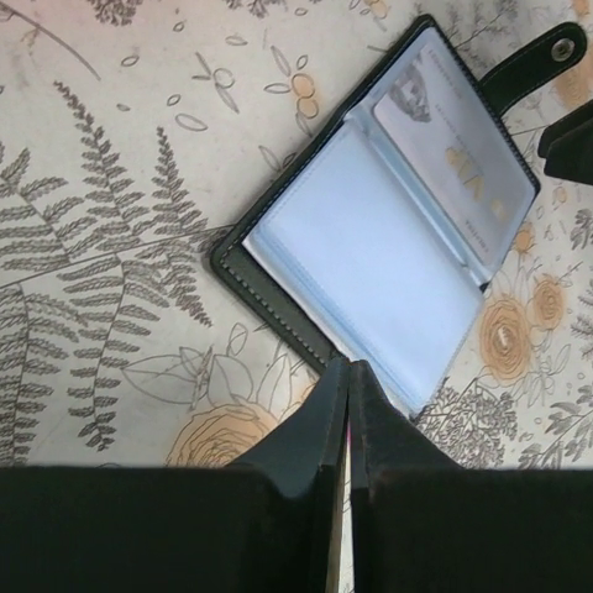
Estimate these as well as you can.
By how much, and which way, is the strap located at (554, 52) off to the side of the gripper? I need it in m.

0.089 meters to the right.

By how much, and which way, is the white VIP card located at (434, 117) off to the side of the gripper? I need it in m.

0.033 meters to the right.

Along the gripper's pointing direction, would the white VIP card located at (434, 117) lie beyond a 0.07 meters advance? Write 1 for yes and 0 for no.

1

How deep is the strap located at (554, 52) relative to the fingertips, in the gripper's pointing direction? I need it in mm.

155 millimeters along the approach axis.

